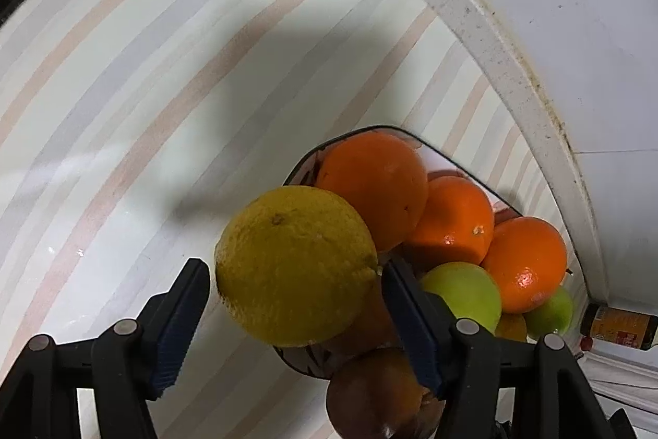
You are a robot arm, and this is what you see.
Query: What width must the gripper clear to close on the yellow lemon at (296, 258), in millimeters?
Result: 56 millimeters
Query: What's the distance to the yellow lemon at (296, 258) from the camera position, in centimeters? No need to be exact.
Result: 9 centimeters
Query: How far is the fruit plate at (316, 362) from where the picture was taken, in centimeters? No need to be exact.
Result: 17 centimeters
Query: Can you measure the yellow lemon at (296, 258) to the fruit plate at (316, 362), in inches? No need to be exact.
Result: 4 inches
